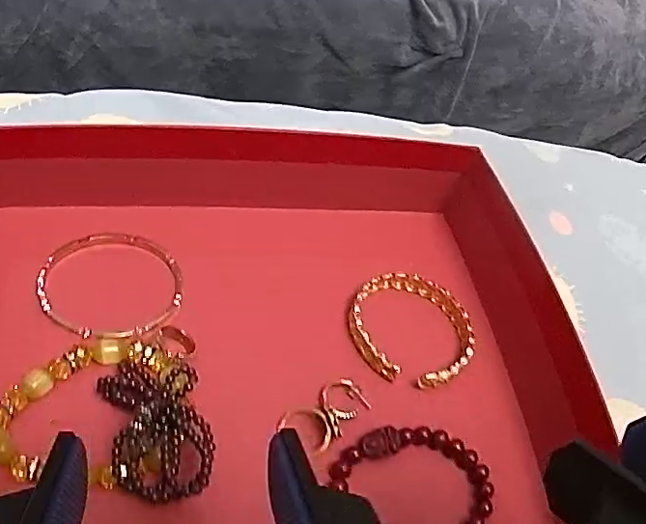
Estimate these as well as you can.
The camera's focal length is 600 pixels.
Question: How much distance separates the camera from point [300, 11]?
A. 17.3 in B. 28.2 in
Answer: B.

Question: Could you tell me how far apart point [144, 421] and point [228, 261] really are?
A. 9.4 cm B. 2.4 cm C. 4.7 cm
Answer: A.

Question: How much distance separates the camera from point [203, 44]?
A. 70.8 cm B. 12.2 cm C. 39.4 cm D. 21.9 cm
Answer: A.

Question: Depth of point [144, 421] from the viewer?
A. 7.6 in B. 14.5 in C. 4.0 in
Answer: A.

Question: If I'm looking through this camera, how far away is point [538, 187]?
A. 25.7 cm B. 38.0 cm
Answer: B.

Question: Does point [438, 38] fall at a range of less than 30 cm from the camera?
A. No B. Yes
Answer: A.

